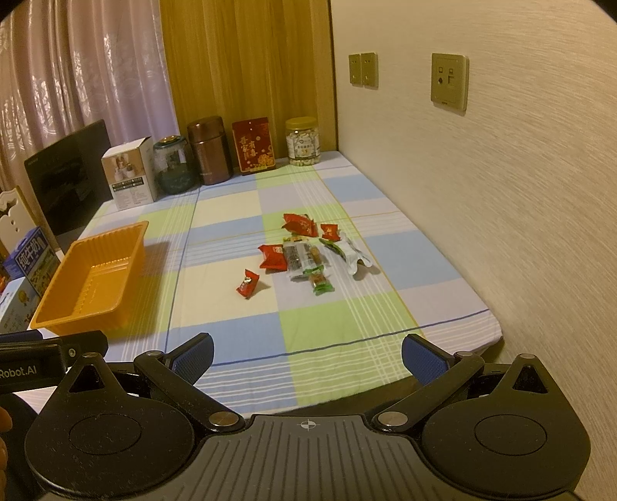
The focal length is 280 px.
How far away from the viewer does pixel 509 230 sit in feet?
1.007

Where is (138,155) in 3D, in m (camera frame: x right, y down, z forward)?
(-0.469, -0.313, 0.670)

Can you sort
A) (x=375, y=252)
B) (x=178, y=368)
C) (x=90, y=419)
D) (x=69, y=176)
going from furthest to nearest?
1. (x=69, y=176)
2. (x=375, y=252)
3. (x=178, y=368)
4. (x=90, y=419)

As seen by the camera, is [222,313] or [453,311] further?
[222,313]

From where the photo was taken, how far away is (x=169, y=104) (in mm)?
1356

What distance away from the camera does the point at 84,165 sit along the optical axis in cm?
79.1

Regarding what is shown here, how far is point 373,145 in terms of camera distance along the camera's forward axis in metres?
0.672

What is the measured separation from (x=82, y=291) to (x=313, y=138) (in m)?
0.739

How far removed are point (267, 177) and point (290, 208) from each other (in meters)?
0.213

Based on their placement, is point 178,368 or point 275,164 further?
point 275,164

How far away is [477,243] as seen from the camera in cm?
38.0

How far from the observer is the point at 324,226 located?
0.545 m

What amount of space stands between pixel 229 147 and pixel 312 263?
0.583m

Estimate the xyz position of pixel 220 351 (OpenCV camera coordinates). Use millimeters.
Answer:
(-113, 114, 363)

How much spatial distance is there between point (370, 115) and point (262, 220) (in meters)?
0.374

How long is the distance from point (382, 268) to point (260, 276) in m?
0.203

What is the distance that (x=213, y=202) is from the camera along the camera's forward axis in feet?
2.353

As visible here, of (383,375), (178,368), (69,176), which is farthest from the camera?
(69,176)

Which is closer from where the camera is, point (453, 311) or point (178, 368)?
point (178, 368)

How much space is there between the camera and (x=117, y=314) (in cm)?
36.4

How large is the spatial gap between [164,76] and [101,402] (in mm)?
1802

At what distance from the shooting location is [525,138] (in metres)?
0.235

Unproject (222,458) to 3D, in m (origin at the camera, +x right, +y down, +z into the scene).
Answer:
(-0.016, 0.037, 0.044)
